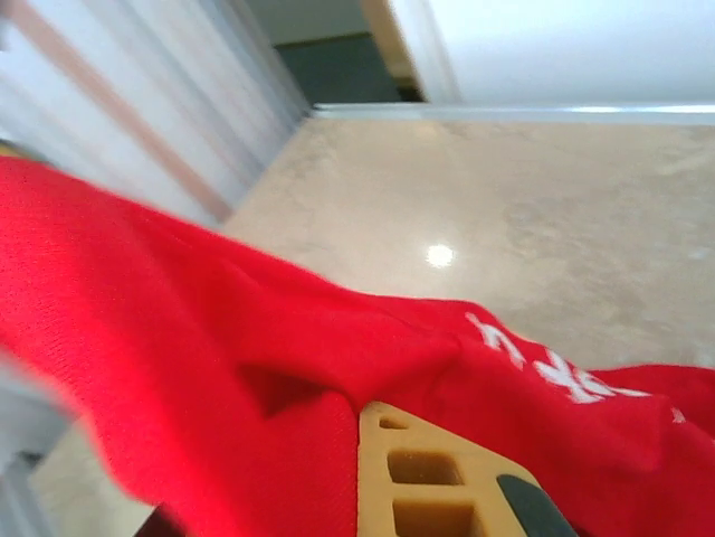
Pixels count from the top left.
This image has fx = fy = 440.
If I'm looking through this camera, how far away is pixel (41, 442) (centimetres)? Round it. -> 66
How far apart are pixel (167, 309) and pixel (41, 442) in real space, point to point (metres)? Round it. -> 0.79
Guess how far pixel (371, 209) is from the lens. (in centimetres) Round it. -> 59
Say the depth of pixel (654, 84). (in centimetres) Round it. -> 54
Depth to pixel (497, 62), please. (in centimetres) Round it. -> 64
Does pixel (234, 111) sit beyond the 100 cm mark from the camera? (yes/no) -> no
